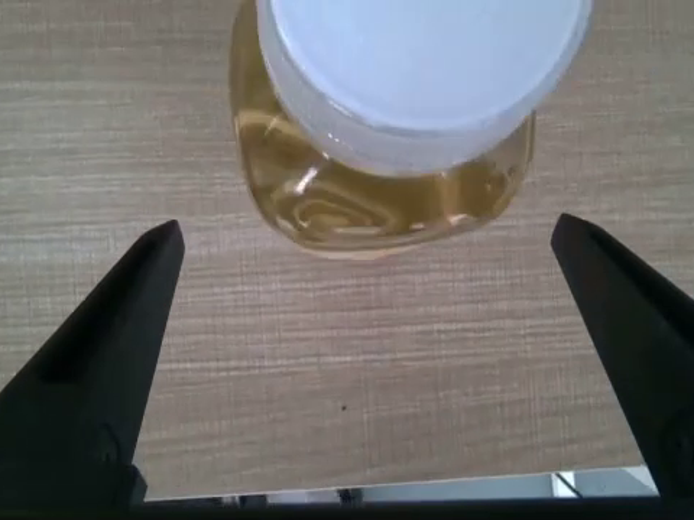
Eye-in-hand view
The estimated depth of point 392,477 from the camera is 9 in.
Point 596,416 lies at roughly 10 in from the camera.
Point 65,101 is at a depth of 9 in.
